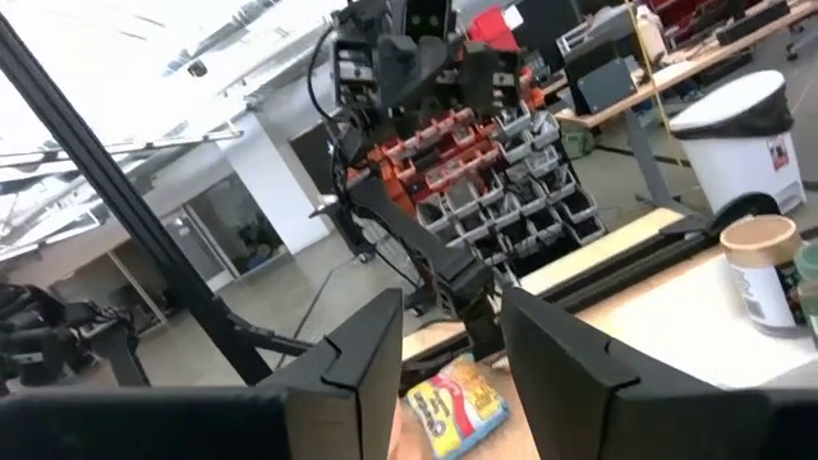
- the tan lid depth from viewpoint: 15 inches
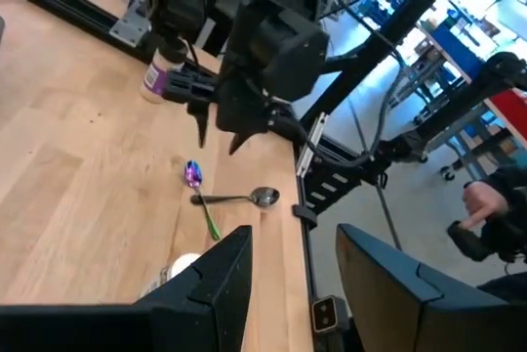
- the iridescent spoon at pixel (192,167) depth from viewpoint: 20 inches
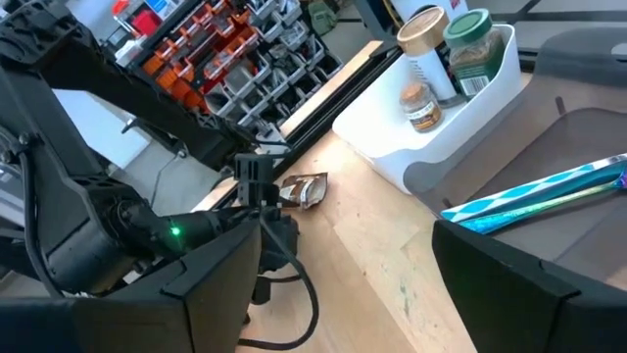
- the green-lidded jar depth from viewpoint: 12 inches
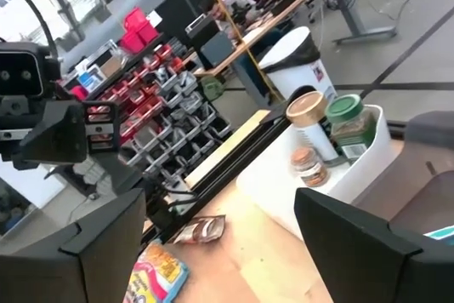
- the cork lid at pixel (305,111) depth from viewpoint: 16 inches
